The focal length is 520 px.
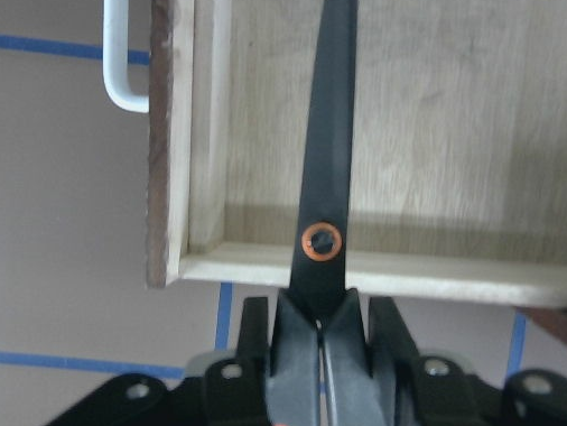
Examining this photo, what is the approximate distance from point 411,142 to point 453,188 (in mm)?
36

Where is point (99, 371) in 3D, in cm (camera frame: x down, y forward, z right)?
(12.6, 41.9, -14.6)

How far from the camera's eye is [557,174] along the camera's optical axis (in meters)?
0.29

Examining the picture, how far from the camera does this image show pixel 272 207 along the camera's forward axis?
0.30m

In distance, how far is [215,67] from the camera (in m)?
0.26

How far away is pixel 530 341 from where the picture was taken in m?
0.42

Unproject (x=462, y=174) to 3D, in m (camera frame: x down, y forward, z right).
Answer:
(-0.022, 0.295, 0.101)

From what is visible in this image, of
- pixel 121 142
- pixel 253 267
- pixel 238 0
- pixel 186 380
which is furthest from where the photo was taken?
pixel 121 142

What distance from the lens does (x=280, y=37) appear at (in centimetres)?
28.2

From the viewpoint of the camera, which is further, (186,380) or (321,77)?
(321,77)

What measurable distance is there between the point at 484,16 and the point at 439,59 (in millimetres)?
31

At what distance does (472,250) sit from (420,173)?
2.15 inches

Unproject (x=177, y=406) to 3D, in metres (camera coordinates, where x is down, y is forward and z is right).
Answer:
(0.039, 0.106, -0.021)

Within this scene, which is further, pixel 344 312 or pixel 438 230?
pixel 438 230

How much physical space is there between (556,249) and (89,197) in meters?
0.32

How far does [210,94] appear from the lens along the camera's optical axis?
0.25 meters

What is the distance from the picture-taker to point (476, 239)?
0.989ft

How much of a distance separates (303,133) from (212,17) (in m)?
0.08

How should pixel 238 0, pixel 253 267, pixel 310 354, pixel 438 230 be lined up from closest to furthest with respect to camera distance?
pixel 310 354, pixel 253 267, pixel 238 0, pixel 438 230

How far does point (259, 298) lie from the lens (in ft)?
0.48

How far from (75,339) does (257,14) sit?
28.8 centimetres

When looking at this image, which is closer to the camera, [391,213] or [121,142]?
[391,213]

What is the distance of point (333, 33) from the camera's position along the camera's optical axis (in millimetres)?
137
